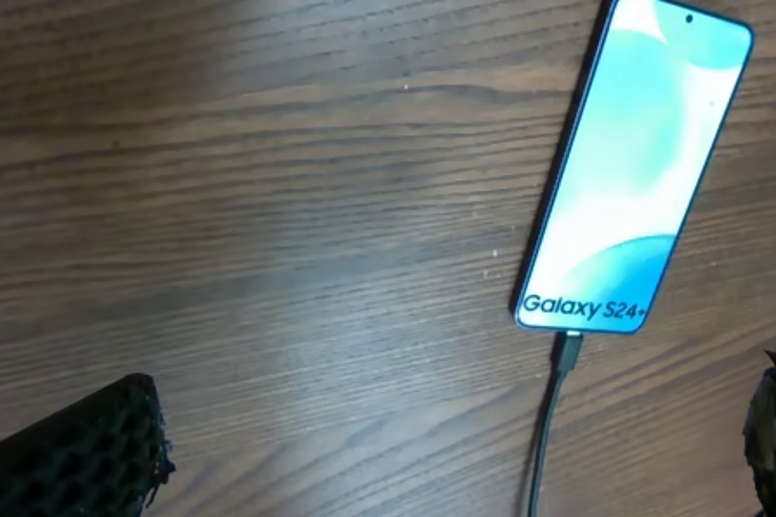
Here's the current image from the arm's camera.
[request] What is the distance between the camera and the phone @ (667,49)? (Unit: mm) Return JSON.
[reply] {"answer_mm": 238}
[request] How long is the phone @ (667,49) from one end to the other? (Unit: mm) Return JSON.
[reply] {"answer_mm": 155}
